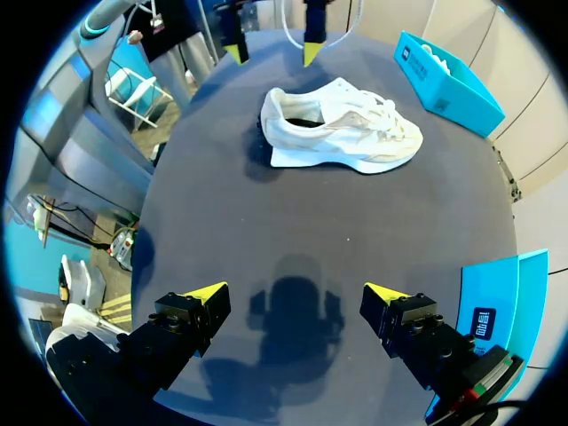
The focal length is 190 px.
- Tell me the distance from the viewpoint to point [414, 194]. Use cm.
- 28.7 cm
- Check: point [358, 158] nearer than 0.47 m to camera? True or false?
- True
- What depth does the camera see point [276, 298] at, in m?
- 0.248 m
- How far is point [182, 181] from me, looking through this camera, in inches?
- 12.0 in
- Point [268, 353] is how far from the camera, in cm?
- 22.3 cm
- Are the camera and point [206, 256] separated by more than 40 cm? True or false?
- False
